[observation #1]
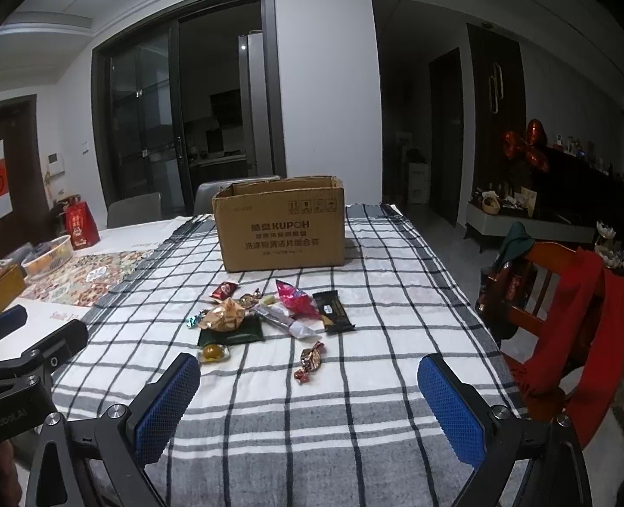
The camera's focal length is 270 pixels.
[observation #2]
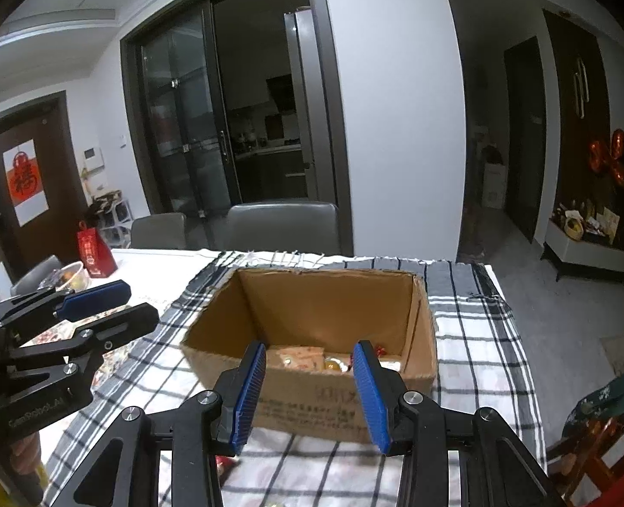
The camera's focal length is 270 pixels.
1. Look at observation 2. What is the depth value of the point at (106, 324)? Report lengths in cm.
10.6
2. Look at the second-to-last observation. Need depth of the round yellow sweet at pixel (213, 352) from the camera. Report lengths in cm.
30.2
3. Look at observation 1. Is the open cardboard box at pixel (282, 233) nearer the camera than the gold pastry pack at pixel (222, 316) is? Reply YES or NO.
NO.
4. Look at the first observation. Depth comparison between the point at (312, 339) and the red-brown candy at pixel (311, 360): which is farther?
point at (312, 339)
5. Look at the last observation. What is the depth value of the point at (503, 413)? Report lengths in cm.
23.6
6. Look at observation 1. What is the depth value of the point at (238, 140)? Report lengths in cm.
371.8
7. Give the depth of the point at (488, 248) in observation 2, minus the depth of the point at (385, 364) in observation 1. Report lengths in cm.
172.3
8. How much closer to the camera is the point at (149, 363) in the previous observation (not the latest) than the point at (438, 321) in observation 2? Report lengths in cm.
12.2
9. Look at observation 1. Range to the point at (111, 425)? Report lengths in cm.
4.8
